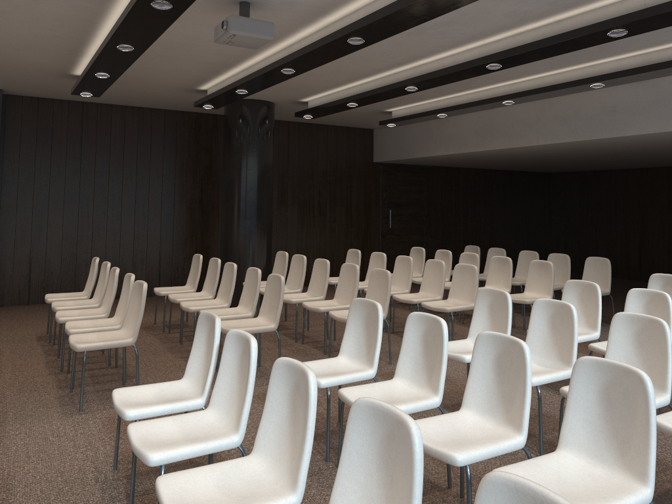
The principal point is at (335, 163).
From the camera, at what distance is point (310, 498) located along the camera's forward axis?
3041 mm

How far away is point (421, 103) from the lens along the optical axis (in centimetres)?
896

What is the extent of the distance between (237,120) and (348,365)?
5.47 m

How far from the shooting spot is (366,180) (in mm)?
11845

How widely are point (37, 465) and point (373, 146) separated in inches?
363

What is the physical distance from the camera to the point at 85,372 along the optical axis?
5.25 m

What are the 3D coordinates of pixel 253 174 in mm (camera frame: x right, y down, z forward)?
(-1248, 177, 8714)

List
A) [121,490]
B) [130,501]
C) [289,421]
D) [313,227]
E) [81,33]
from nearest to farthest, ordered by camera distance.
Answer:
[289,421] → [130,501] → [121,490] → [81,33] → [313,227]

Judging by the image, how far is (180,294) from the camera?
6821 millimetres

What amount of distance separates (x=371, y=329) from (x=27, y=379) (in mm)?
3211

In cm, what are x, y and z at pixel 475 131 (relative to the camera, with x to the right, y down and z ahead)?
(229, -52, 943)

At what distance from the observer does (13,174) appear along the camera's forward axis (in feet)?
28.3

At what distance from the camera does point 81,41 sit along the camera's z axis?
18.8 feet

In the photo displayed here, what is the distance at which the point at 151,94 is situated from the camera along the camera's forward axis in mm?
8539

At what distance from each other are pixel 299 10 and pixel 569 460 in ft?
12.0

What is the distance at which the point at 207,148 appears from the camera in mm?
10166

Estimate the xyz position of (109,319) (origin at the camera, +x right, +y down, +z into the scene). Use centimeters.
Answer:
(-209, 144, 532)

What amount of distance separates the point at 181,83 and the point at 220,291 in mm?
2891

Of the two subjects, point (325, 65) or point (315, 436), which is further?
point (325, 65)

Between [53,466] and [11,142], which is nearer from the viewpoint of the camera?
[53,466]

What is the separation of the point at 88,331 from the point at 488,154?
23.2ft

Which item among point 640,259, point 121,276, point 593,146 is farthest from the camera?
point 640,259

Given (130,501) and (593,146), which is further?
(593,146)
